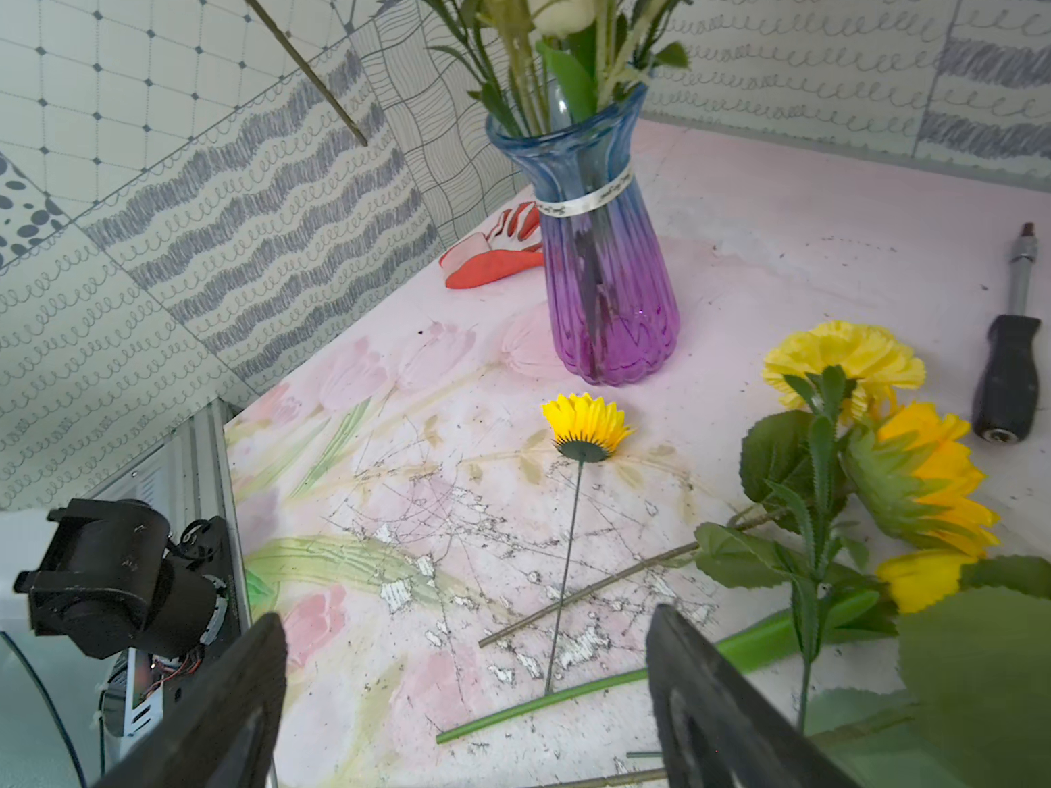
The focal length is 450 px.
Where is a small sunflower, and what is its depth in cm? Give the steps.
Pixel: (585, 423)
Edges: (554, 438), (623, 411)
Apparent size = √((623 - 554)² + (438 - 411)²) = 74 px
Real size ≈ 5.5 cm
Distance = focal length · real size / apparent size = 450 · 5.5 / 74 = 33.4 cm
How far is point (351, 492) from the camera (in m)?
0.45
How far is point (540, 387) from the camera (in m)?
0.43
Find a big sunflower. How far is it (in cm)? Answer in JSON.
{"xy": [909, 467], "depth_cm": 23.1}
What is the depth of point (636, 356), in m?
0.36
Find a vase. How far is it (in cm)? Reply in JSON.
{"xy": [612, 304], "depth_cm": 33.2}
